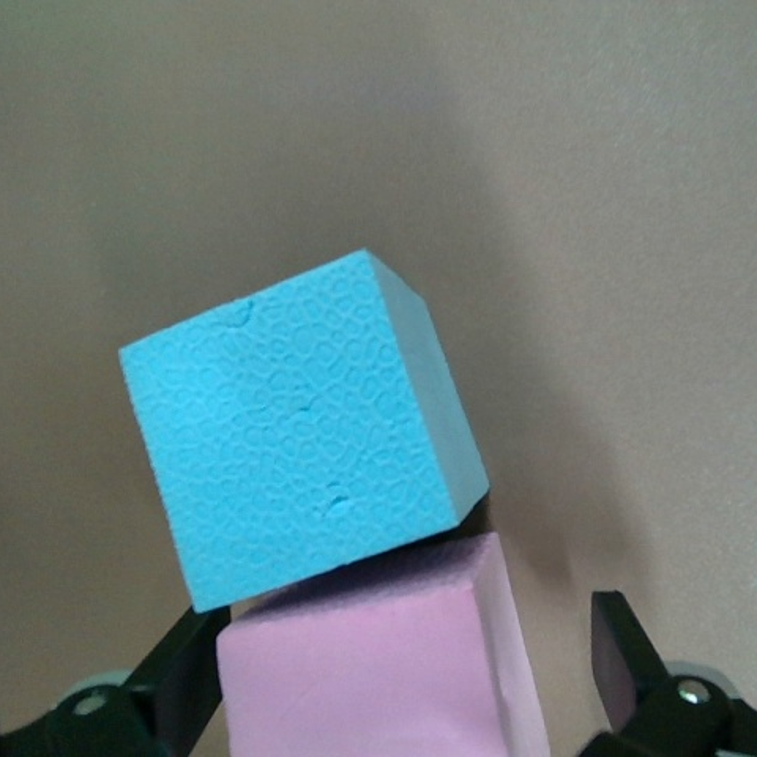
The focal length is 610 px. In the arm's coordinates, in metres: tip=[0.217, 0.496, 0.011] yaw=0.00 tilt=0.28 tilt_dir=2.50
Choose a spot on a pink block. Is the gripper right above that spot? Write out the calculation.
Pink block: pixel (368, 678)
Where the gripper would land: (413, 603)
Gap right in the image ≈ 0.003 m
Gap up in the image ≈ -0.002 m
Image right, in the arm's axes = (cos(yaw), sin(yaw)) = (cos(0.00), sin(0.00)) = (1.000, 0.000)
Image up, in the arm's axes = (-sin(yaw), cos(yaw)) = (0.000, 1.000)
Move = gap right × image right + gap up × image up = 0.003 × (1.000, 0.000) + (-0.002) × (0.000, 1.000) = (0.003, -0.002) m
Goal = tip + move = (0.217, 0.496) + (0.003, -0.002) = (0.220, 0.494) m
Length of the move = √(0.003² + (-0.002)²) = 0.004 m
Lined up (within 0.02 m)? 0.004 < 0.02, so yes
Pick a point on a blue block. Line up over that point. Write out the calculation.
Blue block: pixel (300, 450)
Where the gripper would land: (413, 603)
Gap right in the image ≈ -0.010 m
Gap up in the image ≈ 0.044 m
Image right, in the arm's axes = (cos(yaw), sin(yaw)) = (cos(0.00), sin(0.00)) = (1.000, 0.000)
Image up, in the arm's axes = (-sin(yaw), cos(yaw)) = (0.000, 1.000)
Move = gap right × image right + gap up × image up = -0.010 × (1.000, 0.000) + 0.044 × (0.000, 1.000) = (-0.010, 0.044) m
Goal = tip + move = (0.217, 0.496) + (-0.010, 0.044) = (0.207, 0.540) m
Length of the move = √((-0.010)² + 0.044²) = 0.045 m
Lined up before moving (within 0.02 m)? 0.045 ≥ 0.02, so no
